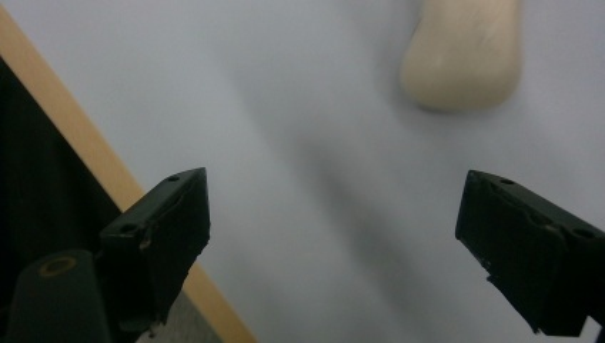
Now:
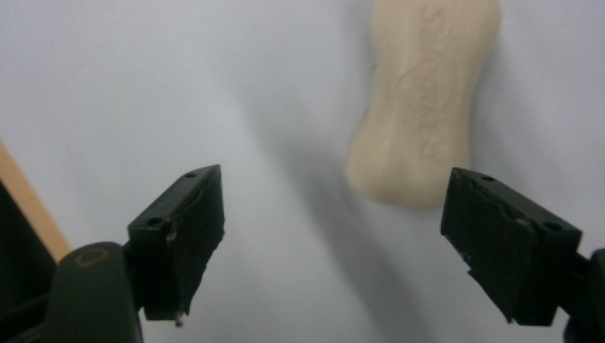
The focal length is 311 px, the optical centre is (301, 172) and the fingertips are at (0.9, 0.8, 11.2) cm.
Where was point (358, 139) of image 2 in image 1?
[411, 48]
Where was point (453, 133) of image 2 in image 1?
[507, 27]
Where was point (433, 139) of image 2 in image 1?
[488, 34]
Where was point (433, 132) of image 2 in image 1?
[488, 27]
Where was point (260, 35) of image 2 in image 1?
out of view
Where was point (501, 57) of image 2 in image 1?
out of view
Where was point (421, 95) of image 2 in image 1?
out of view
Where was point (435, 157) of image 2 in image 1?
[492, 50]
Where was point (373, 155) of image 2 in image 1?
[428, 56]
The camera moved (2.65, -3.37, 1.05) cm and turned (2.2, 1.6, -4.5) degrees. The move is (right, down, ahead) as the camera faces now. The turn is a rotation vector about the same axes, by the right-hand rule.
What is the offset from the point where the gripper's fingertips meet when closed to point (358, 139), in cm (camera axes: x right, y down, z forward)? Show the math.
In image 1: (411, 48)
Lens distortion: small
Corrected for the turn = (411, 48) rotated by (-2.2, -1.6, 4.5) degrees = (409, 71)
Disparity in y = 71 - 139 = -68 px
Pixels from centre = 71 - 172 = -101 px
Depth = (focal length × move down - pixels from centre × move ahead) / disparity = (311 × (-3.37) - (-101) × 1.05) / (-68) = (-1048.07 - (-106.05)) / (-68) = -942.02 / (-68) = 13.9 cm
Right of the camera = (x - centre x) × depth / focal length = (358 - 301) × 13.9 / 311 = 2.5 cm
Down from the camera = (y - centre y) × depth / focal length = (139 - 172) × 13.9 / 311 = -1.5 cm
Offset = (right, down, depth) - fingertips = (2.5, -1.5, 13.9) - (0.9, 0.8, 11.2) = (1.6, -2.3, 2.7) cm
Between the fingers? no
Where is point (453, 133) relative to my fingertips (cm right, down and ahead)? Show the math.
In image 1: (507, 27)
Lens distortion: small
Corrected for the turn = (507, 27) rotated by (-2.2, -1.6, 4.5) degrees = (501, 59)
Disparity in y = 59 - 133 = -74 px
Pixels from centre = 59 - 172 = -113 px
Depth = (focal length × move down - pixels from centre × move ahead) / disparity = (311 × (-3.37) - (-113) × 1.05) / (-74) = (-1048.07 - (-118.65)) / (-74) = -929.42 / (-74) = 12.6 cm
Right of the camera = (x - centre x) × depth / focal length = (453 - 301) × 12.6 / 311 = 6.2 cm
Down from the camera = (y - centre y) × depth / focal length = (133 - 172) × 12.6 / 311 = -1.6 cm
Offset = (right, down, depth) - fingertips = (6.2, -1.6, 12.6) - (0.9, 0.8, 11.2) = (5.3, -2.4, 1.4) cm
Between the fingers? no
